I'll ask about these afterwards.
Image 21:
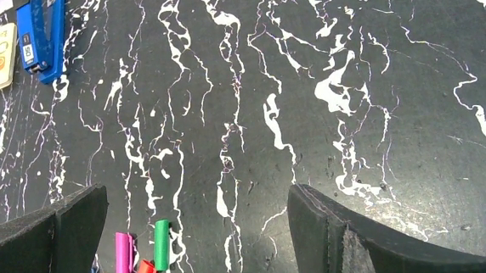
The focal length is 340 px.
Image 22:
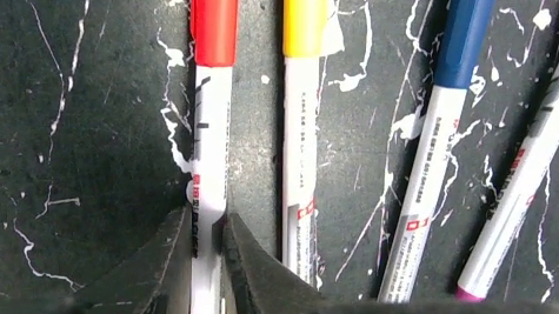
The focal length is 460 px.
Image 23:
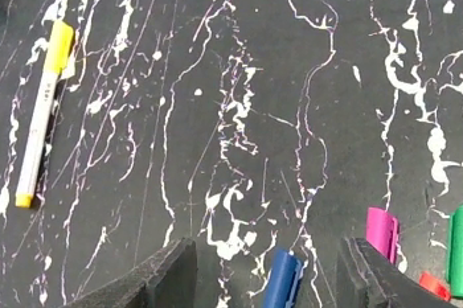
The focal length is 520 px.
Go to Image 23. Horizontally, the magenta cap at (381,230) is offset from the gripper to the right.
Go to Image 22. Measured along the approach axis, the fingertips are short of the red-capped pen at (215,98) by 0.6 inches.
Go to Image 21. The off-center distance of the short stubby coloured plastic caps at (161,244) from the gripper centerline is 1.4 inches left.
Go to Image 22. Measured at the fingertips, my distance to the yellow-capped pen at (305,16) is 2.7 inches.
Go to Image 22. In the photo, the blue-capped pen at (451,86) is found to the right of the gripper.
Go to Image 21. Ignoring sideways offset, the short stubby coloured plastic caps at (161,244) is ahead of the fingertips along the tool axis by 1.5 inches.
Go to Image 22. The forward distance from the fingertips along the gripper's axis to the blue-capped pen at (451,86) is 1.2 inches.
